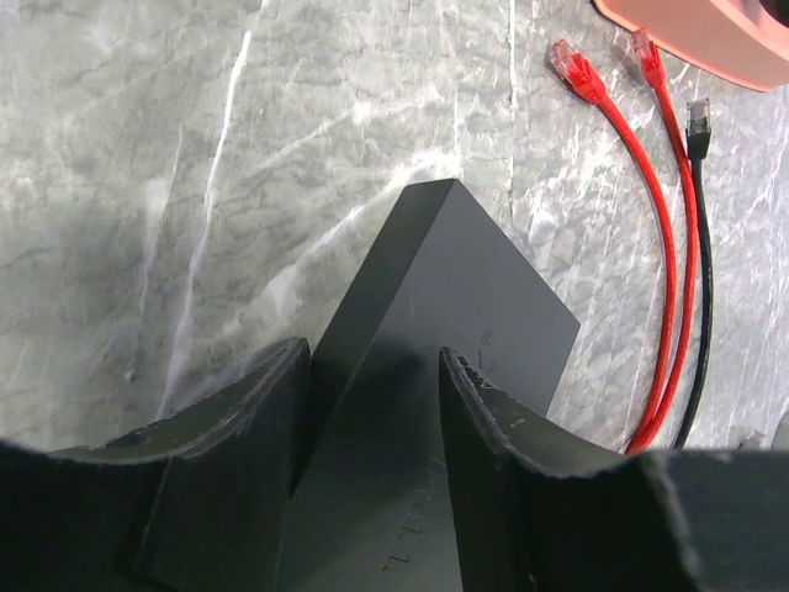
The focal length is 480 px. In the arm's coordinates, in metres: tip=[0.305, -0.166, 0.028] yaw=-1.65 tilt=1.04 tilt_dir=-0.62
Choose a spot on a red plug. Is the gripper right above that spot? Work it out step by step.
Red plug: pixel (571, 64)
Where the gripper would land: (373, 356)
Offset right in the image ≈ 0.122 m
Offset up in the image ≈ 0.126 m
Image right, in the arm's axes = (cos(yaw), sin(yaw)) = (cos(-1.65), sin(-1.65)) = (-0.079, -0.997)
Image up, in the arm's axes = (-sin(yaw), cos(yaw)) = (0.997, -0.079)
Move = offset right × image right + offset up × image up = 0.122 × (-0.079, -0.997) + 0.126 × (0.997, -0.079) = (0.116, -0.132) m
Target = tip + move = (0.305, -0.166) + (0.116, -0.132) = (0.421, -0.298) m
Length of the move = √(0.116² + (-0.132)²) = 0.176 m
Lined up (within 0.02 m)? 0.176 ≥ 0.02, so no
